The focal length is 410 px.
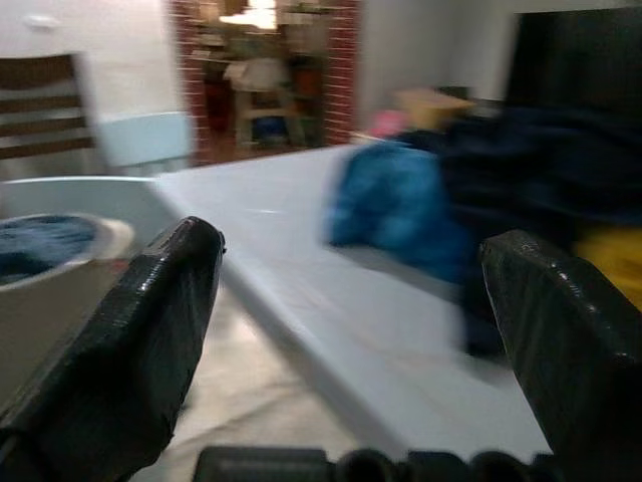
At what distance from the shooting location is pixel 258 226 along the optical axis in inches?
17.38

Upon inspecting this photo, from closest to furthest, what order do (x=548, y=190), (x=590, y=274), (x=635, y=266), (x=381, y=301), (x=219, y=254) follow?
(x=590, y=274) → (x=219, y=254) → (x=635, y=266) → (x=548, y=190) → (x=381, y=301)

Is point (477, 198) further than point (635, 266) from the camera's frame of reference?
Yes

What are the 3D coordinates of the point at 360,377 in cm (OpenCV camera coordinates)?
(2.6, 9.0, 25.7)

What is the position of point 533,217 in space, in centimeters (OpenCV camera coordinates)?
(14.8, -1.2, 28.0)

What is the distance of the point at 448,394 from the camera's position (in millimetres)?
245

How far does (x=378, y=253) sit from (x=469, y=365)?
5.67 inches

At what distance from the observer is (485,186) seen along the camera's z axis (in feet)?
0.995

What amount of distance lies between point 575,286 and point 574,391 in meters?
0.018

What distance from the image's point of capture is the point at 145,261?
0.072 meters

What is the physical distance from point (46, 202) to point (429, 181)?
91.1cm

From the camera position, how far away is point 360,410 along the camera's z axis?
0.246 meters

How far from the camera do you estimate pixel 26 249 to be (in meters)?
0.769

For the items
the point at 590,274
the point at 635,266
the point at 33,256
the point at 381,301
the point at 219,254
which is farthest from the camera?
the point at 33,256

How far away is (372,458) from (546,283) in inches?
1.76

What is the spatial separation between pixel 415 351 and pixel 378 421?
0.193 ft

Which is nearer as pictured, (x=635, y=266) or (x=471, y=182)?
(x=635, y=266)

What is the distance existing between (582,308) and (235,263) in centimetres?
32.8

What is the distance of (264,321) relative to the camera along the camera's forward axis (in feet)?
1.093

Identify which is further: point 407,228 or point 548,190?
point 407,228

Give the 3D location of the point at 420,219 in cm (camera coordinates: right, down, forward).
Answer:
(8.2, -1.2, 32.9)

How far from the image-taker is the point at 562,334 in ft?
0.231

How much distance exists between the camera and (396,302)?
1.059 ft
